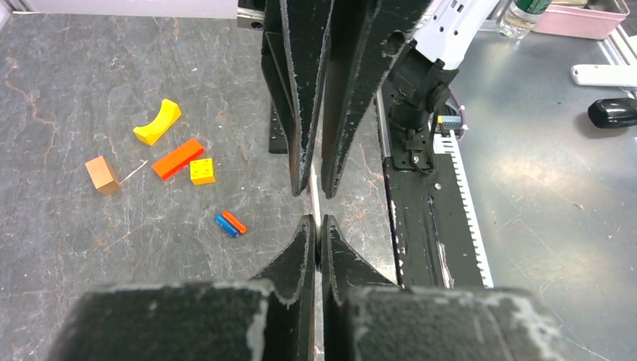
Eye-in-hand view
[request] Locate a yellow arch and estimate the distance from the camera (centimetres). Not visible? Then just say "can't see it".
[reply] [158, 122], 51.6 centimeters
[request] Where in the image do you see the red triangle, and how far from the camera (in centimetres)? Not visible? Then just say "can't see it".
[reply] can't see it
[request] Is a tan cube in the frame?
[reply] Yes.
[request] how far between the orange battery at [234, 221] and the surface at [430, 83]
Answer in a sentence. Not visible? Then just say "can't see it".
[reply] The orange battery at [234, 221] and the surface at [430, 83] are 32.5 centimeters apart.
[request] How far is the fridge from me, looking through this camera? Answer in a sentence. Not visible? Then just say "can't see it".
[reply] can't see it
